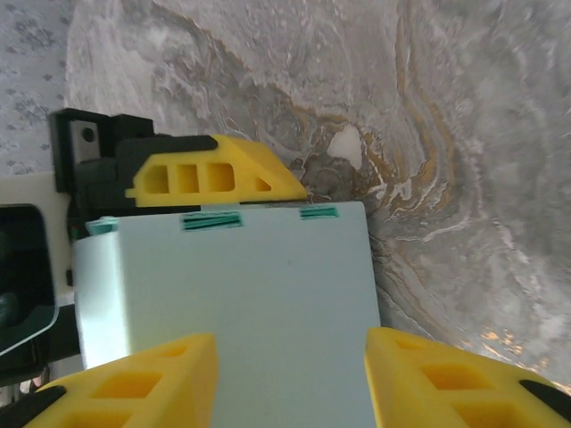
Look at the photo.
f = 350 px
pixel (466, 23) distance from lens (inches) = 4.9
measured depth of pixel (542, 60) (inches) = 4.3
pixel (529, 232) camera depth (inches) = 4.5
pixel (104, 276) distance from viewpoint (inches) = 4.2
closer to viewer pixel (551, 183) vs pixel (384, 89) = pixel (551, 183)
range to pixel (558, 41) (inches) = 4.2
